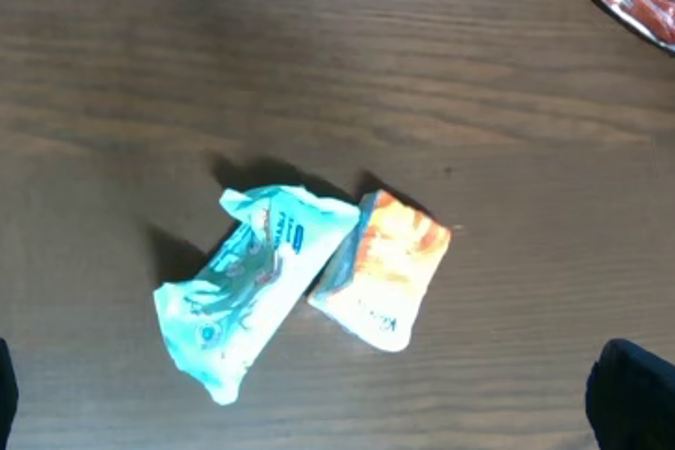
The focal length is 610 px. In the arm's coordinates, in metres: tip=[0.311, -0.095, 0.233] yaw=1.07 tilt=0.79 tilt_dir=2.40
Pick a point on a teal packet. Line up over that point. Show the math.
Teal packet: at (222, 309)
Spot straight below the gripper: (194, 354)
Error right in the image: about 0.012 m
Error up in the image: about 0.021 m
Image right, in the arm's axes = (cos(yaw), sin(yaw)) = (cos(1.07), sin(1.07)) = (0.480, 0.877)
Image up, in the arm's axes = (-sin(yaw), cos(yaw)) = (-0.877, 0.480)
Move = error right * image right + error up * image up = 0.012 * (0.480, 0.877) + 0.021 * (-0.877, 0.480) = (-0.013, 0.021) m
Target = tip + move = (0.311, -0.095) + (-0.013, 0.021) = (0.298, -0.074) m
Length of the move = sqrt((-0.013)^2 + 0.021^2) = 0.025 m
Already lined up (within 0.02 m)? 0.025 >= 0.02, so no
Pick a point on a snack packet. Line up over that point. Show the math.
Snack packet: at (370, 291)
Spot straight below the gripper: (194, 354)
Error right in the image: about 0.089 m
Error up in the image: about 0.033 m
Image right, in the arm's axes = (cos(yaw), sin(yaw)) = (cos(1.07), sin(1.07)) = (0.480, 0.877)
Image up, in the arm's axes = (-sin(yaw), cos(yaw)) = (-0.877, 0.480)
Move = error right * image right + error up * image up = 0.089 * (0.480, 0.877) + 0.033 * (-0.877, 0.480) = (0.014, 0.094) m
Target = tip + move = (0.311, -0.095) + (0.014, 0.094) = (0.325, -0.001) m
Length of the move = sqrt(0.014^2 + 0.094^2) = 0.095 m
Already lined up (within 0.02 m)? 0.095 >= 0.02, so no
